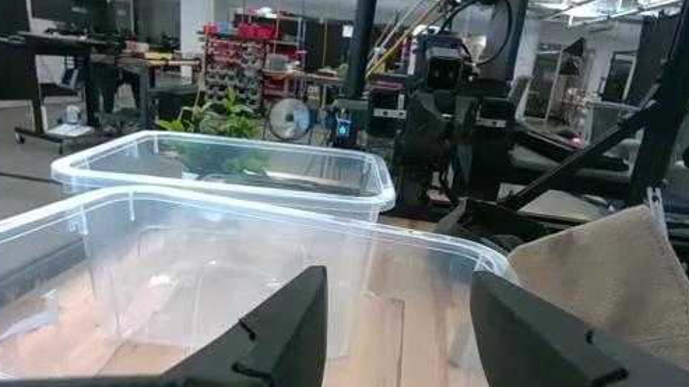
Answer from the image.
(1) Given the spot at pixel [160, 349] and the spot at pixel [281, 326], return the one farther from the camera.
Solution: The spot at pixel [160, 349]
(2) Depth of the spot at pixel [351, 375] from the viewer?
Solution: ~32.9 cm
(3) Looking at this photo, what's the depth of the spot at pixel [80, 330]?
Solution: ~35.8 cm
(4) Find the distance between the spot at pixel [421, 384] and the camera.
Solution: ~32.1 cm
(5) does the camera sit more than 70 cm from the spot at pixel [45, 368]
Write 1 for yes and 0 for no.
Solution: 0
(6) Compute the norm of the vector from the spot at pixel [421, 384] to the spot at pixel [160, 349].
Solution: ~19.8 cm
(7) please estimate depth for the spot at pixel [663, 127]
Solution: ~61.1 cm
